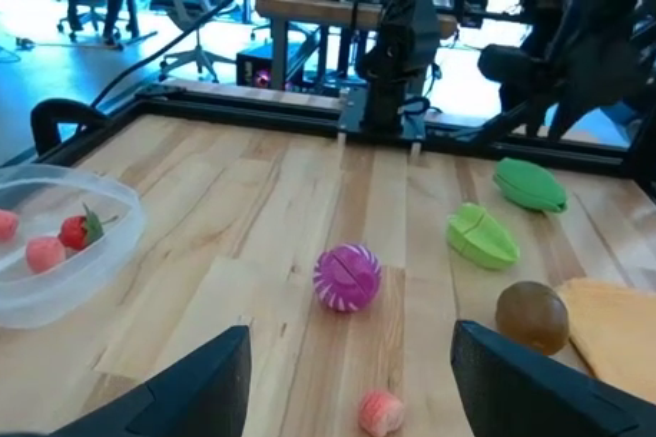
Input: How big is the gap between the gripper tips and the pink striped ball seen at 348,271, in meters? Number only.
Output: 0.255
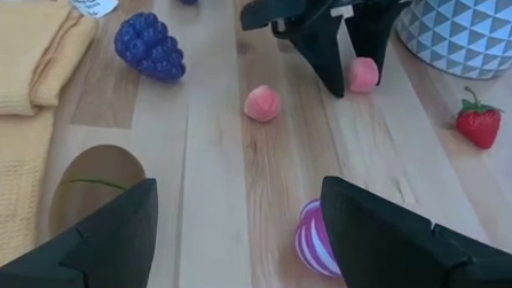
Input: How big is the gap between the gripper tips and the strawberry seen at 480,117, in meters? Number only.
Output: 0.300
